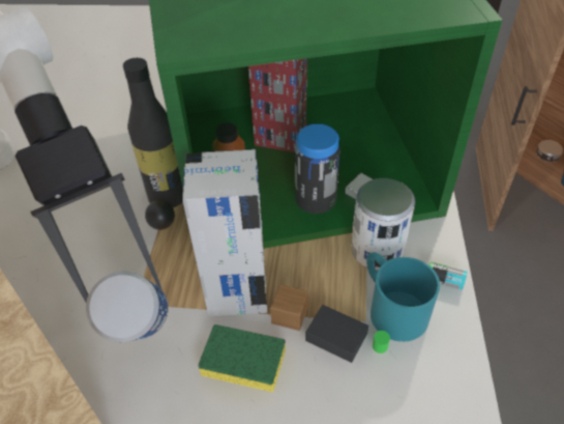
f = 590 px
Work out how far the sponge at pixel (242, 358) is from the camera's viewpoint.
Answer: 68.8 centimetres
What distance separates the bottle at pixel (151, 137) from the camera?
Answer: 78.4 centimetres
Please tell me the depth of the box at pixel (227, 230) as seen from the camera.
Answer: 63.4 centimetres
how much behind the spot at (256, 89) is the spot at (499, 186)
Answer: 91.3 centimetres
